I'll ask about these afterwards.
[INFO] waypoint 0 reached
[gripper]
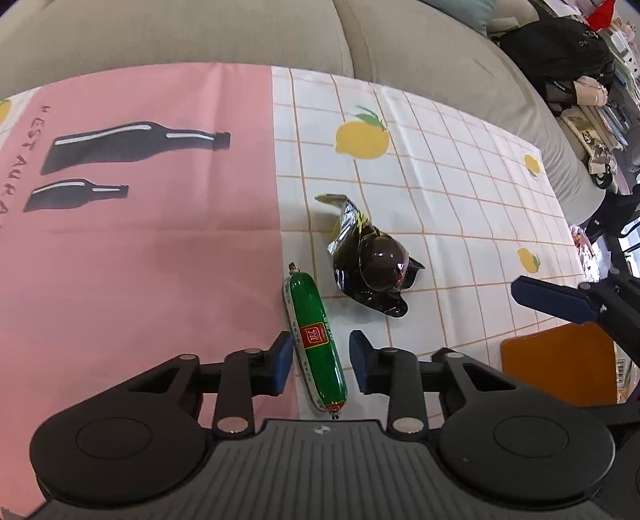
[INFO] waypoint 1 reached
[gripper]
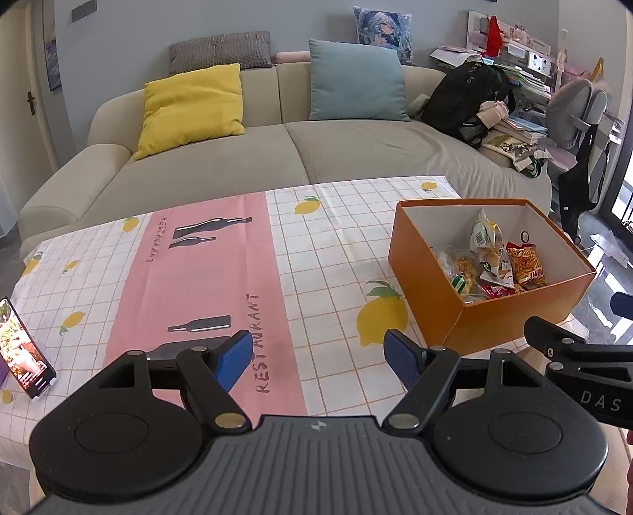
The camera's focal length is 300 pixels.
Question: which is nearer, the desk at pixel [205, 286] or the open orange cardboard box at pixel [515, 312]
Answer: open orange cardboard box

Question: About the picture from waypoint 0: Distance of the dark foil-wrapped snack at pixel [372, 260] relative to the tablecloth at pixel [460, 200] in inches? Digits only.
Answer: 6

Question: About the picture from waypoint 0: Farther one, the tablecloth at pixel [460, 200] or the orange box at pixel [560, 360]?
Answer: tablecloth

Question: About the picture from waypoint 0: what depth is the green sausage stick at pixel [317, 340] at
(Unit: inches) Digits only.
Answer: 6

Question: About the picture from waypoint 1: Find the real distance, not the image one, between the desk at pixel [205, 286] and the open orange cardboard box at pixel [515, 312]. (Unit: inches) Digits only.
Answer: 18

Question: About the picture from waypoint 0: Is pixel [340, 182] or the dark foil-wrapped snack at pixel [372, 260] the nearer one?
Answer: dark foil-wrapped snack at pixel [372, 260]

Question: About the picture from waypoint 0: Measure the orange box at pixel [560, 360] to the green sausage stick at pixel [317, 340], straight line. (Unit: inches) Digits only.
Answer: 7

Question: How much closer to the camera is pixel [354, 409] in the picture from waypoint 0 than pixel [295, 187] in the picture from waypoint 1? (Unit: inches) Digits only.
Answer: 21

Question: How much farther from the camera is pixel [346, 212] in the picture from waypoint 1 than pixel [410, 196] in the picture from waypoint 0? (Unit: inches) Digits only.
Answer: 15

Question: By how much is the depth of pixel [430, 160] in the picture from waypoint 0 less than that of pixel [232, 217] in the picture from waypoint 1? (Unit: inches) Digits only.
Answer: 13

